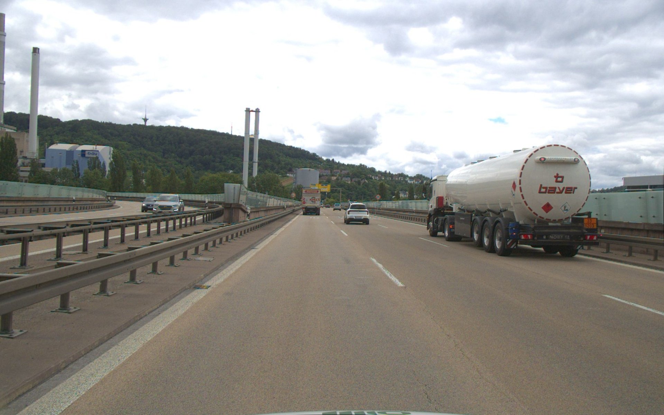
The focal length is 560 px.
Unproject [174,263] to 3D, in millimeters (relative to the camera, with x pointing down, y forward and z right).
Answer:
(1254, 12444, -3640)

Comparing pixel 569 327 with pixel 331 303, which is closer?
pixel 569 327

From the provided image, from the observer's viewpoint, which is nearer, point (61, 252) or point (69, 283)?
point (69, 283)

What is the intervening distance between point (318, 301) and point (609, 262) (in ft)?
36.0

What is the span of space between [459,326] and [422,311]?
1.02 m

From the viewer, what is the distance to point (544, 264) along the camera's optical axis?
15484 millimetres

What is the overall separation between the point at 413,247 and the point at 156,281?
477 inches

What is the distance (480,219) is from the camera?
2041 centimetres

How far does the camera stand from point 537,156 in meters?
16.4

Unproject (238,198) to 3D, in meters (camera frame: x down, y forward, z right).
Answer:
(-0.28, 30.11, -5.34)

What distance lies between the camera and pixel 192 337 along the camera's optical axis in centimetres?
643

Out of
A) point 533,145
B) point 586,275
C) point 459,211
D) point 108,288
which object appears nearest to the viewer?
point 108,288

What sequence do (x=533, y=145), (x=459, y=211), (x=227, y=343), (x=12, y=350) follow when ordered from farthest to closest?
1. (x=459, y=211)
2. (x=533, y=145)
3. (x=227, y=343)
4. (x=12, y=350)

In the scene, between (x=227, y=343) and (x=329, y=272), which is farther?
(x=329, y=272)

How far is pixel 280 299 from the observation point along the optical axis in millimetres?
9051

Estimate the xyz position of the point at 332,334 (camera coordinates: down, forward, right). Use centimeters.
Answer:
(149, 668, -6)

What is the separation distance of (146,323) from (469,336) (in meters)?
4.05

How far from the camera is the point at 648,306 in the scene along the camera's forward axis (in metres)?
8.91

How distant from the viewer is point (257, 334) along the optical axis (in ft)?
21.9

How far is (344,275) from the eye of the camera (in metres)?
12.2

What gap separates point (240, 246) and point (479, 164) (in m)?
10.1

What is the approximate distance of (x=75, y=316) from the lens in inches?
269

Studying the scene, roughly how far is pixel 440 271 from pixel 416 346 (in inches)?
279
